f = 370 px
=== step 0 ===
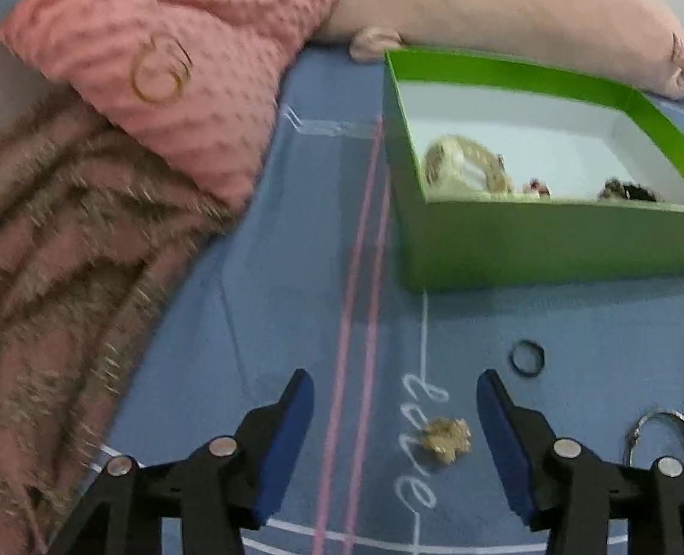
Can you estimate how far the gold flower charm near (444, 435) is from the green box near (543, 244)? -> 0.109 metres
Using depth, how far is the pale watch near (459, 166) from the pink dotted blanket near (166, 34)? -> 0.218 metres
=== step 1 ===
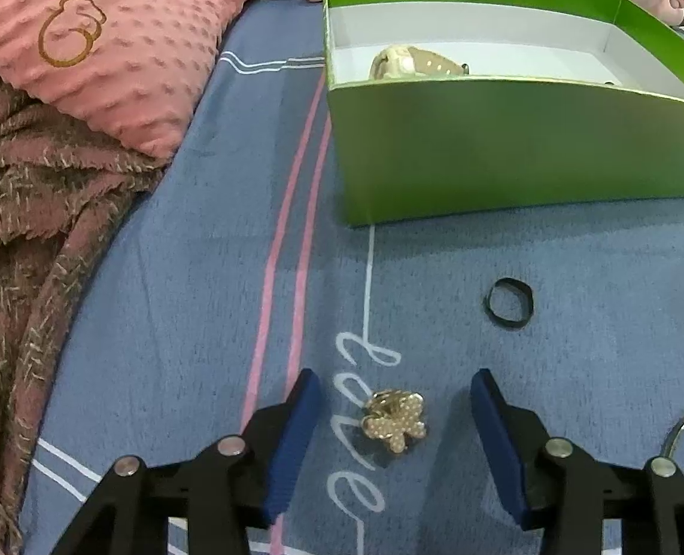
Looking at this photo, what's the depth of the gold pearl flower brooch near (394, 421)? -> 0.109 metres
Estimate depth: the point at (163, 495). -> 0.066 metres
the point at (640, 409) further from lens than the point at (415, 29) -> no
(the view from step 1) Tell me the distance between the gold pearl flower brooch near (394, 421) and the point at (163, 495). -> 0.073 metres
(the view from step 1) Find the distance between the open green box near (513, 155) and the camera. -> 0.128 metres
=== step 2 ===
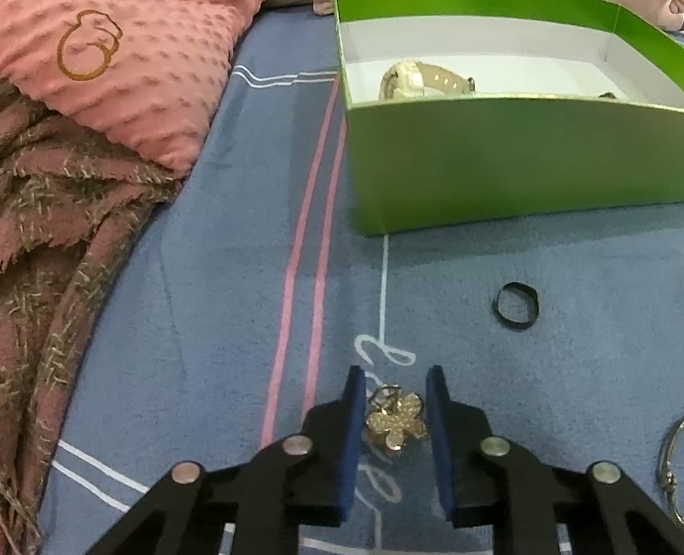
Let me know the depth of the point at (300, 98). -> 0.256 metres
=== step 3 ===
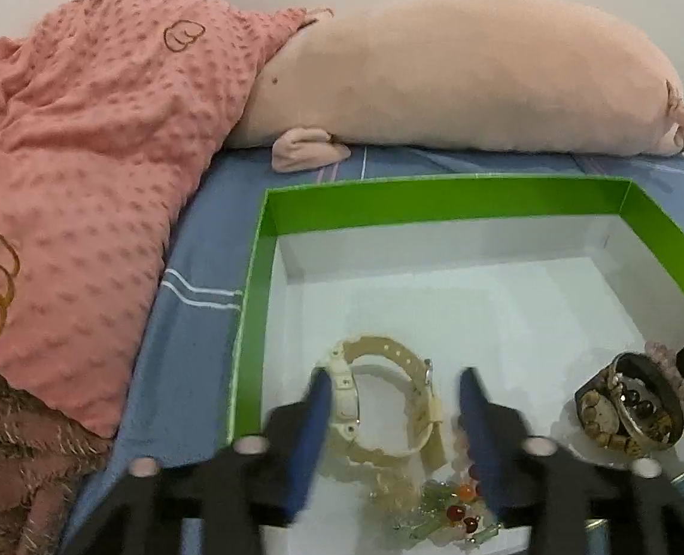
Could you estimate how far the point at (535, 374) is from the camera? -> 0.189 metres
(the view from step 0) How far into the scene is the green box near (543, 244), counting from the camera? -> 0.171 metres
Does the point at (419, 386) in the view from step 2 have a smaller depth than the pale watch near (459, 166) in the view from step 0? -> yes
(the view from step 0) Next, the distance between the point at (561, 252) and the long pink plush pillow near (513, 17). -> 0.390 metres
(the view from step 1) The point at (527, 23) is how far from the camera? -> 0.233 metres
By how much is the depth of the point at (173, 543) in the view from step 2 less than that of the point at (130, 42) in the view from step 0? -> 0.113 metres
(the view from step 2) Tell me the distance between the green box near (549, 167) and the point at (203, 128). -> 0.214 metres
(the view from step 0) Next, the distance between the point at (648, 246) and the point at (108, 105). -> 0.349 metres
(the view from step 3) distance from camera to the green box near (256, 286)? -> 0.173 metres
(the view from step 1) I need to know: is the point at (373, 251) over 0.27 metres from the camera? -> no
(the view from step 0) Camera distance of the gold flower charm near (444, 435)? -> 0.147 metres
